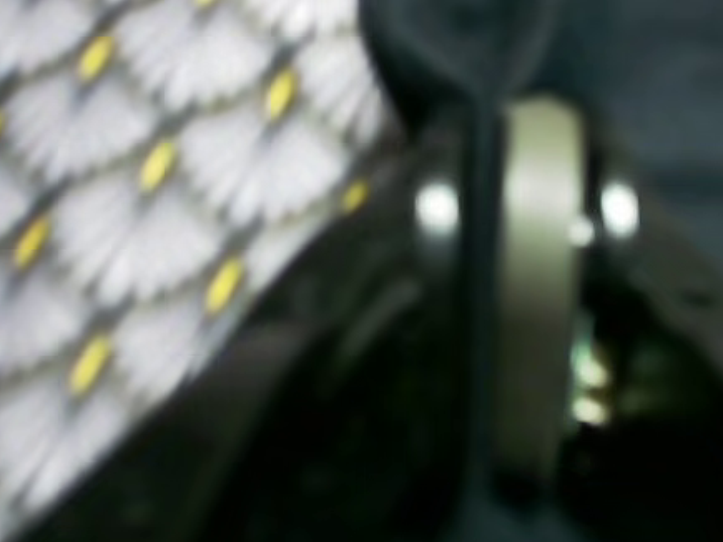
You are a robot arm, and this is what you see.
Quick one: the point at (14, 173) or the point at (654, 273), which is farther out from the camera? Answer: The point at (14, 173) lies farther out.
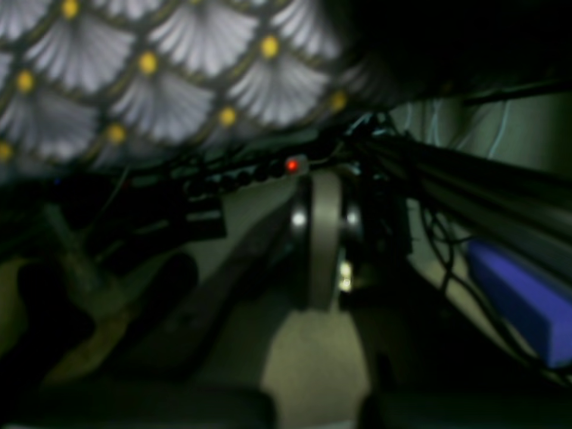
Quick one: the point at (284, 227) or the point at (198, 310), which is farther out from the camera? Answer: The point at (284, 227) lies farther out.
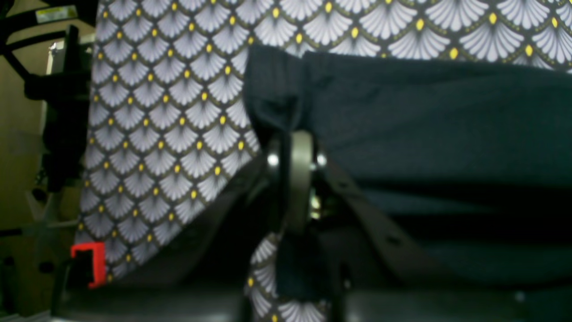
Quick one: the point at (65, 182) or the point at (366, 163), which is farther out from the camera? Answer: The point at (65, 182) lies farther out.
